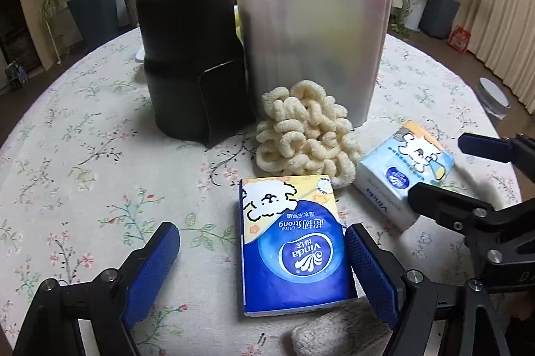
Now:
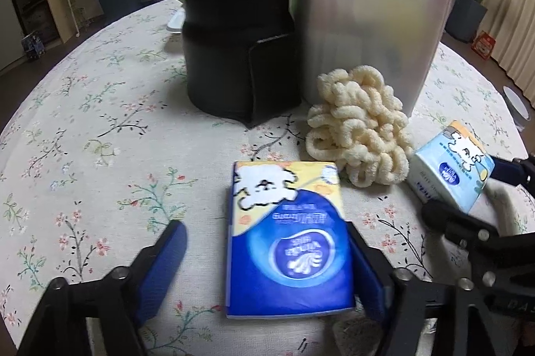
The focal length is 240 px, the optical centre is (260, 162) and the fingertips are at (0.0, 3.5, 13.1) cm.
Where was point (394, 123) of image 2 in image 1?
[337, 130]
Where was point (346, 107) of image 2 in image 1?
[284, 122]
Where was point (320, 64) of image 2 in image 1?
[266, 84]
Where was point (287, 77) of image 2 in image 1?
[238, 98]
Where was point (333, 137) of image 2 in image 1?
[278, 149]
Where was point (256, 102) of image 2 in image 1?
[211, 124]
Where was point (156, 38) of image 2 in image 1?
[128, 68]
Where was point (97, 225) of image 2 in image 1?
[82, 242]
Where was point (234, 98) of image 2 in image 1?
[193, 122]
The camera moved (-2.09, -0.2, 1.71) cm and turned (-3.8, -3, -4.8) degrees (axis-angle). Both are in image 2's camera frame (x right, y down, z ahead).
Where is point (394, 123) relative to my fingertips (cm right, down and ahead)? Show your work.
Same point in image 1: (337, 130)
Lens distortion: too large to triangulate
Estimated depth ~ 12.5 cm
Right of the camera ~ 8.0 cm
Down from the camera ~ -2.3 cm
Offset = (right, down, depth) - fingertips = (8.0, -2.3, 12.5) - (0.0, 3.5, 13.1) = (8.0, -5.8, -0.6) cm
Between the fingers? no
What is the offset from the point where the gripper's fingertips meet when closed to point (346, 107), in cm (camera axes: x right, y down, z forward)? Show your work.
Same point in image 1: (284, 122)
Lens distortion: too large to triangulate
Estimated depth ~ 11.8 cm
Right of the camera ~ 4.5 cm
Down from the camera ~ -2.9 cm
Offset = (right, down, depth) - fingertips = (4.5, -2.9, 11.8) - (0.0, 3.5, 13.1) = (4.5, -6.4, -1.3) cm
Between the fingers? no
